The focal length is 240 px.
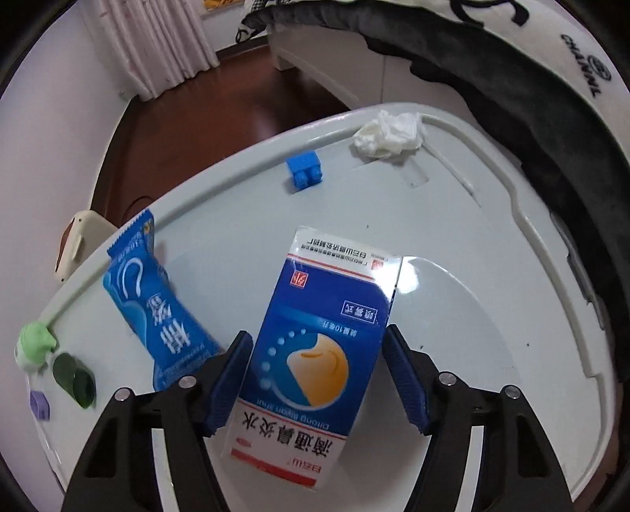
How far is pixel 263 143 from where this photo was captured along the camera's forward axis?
165 mm

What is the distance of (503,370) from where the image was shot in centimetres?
10.5

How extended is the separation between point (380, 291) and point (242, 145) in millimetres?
827

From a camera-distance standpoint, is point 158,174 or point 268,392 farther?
point 158,174

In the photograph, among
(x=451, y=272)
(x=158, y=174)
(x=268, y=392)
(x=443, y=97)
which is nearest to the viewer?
(x=268, y=392)

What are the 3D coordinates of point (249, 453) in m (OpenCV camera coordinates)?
(-0.031, 0.081, 0.084)

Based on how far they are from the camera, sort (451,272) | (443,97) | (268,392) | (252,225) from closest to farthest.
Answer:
1. (268,392)
2. (451,272)
3. (252,225)
4. (443,97)

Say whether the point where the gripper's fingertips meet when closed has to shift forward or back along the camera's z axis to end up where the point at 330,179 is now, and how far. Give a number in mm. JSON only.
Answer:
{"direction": "forward", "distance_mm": 25}

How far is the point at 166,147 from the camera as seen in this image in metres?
0.794

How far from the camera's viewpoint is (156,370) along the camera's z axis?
0.101m

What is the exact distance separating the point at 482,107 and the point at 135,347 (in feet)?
1.354

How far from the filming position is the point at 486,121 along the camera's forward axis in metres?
0.194

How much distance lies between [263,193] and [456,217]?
13.2 cm

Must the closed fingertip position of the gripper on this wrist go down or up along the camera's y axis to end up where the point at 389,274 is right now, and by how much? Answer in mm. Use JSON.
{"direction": "up", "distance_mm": 36}

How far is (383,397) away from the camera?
0.111m

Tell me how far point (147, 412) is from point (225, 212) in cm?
13.2

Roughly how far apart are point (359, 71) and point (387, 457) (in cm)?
64.6

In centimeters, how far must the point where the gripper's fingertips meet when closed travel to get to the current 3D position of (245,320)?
4.3

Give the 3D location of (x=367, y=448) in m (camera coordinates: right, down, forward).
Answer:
(0.026, 0.093, 0.102)

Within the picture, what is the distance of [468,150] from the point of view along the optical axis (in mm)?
159

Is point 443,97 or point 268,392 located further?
point 443,97

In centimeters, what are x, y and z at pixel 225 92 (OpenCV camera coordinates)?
(-47.0, -91.6, 90.4)

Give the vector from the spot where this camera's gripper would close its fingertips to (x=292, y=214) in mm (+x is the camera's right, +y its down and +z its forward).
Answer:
(-17, -74, 20)

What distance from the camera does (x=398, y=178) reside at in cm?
15.1

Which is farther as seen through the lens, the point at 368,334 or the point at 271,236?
the point at 271,236

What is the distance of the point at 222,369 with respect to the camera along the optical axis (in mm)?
80
